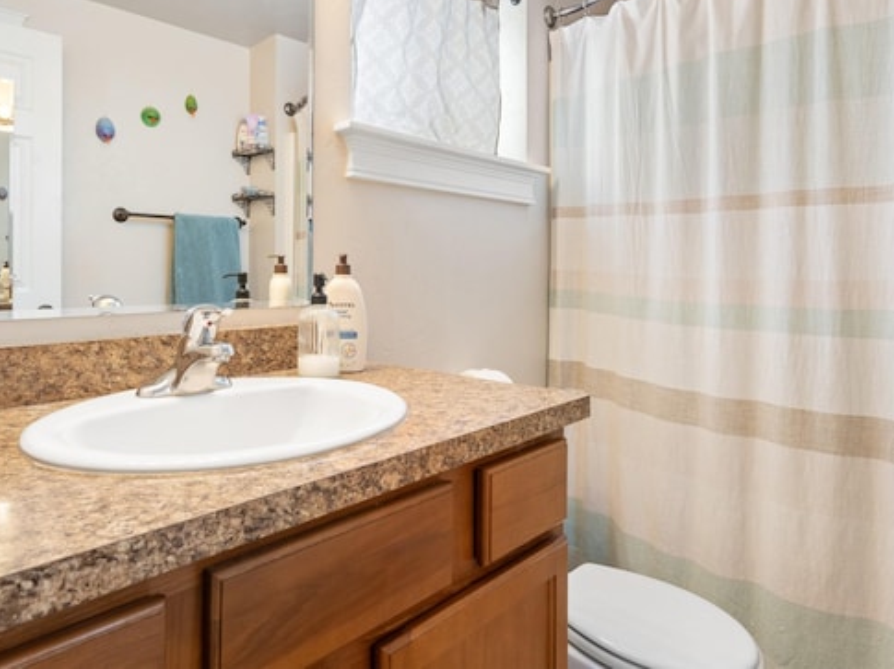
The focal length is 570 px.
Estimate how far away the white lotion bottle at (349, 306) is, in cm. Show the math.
Edge pixels: (338, 256), (363, 369)
True size ≈ 23.2 cm
Apparent size = √((363 - 338)² + (369 - 256)²) = 116 px
Distance = focal length × true size / apparent size = 570 × 23.2 / 116 = 114.0 cm
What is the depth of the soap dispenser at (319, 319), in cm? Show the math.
Edge pixels: (319, 273), (319, 377)
True size ≈ 19.6 cm
Apparent size = 377 - 273 = 104 px
Distance = focal length × true size / apparent size = 570 × 19.6 / 104 = 107.4 cm
